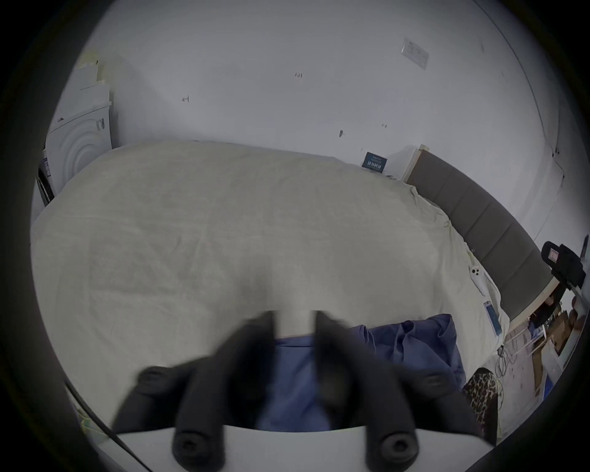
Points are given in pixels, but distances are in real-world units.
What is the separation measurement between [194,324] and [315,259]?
25.3cm

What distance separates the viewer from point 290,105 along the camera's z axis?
0.812 metres

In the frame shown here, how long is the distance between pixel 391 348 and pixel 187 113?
1.347 meters

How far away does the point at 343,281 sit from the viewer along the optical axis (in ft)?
1.077

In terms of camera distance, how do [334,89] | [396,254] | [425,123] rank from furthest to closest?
[425,123] > [334,89] > [396,254]

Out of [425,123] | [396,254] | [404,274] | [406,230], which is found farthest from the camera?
[425,123]

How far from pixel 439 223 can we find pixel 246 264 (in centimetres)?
88.3

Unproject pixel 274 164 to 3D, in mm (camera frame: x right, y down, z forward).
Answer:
(-87, -296, 677)

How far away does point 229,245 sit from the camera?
1.065ft

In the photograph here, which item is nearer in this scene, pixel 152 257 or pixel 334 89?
pixel 152 257

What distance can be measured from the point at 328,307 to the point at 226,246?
8.64 inches

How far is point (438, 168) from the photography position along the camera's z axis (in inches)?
30.63

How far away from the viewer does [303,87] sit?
0.743m

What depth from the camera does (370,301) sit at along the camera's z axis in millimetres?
307

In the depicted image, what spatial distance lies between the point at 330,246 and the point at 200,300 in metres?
0.287

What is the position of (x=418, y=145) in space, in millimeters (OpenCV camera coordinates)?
(919, -683, 972)

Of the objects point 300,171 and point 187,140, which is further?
point 187,140

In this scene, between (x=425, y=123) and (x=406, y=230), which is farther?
(x=425, y=123)

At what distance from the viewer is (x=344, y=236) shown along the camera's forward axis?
431 mm

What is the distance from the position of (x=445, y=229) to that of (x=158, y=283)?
104.7 centimetres

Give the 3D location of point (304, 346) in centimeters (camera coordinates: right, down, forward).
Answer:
(1.3, 15.8, 21.9)

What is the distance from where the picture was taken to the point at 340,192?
0.617 meters

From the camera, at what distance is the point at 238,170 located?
1.873ft
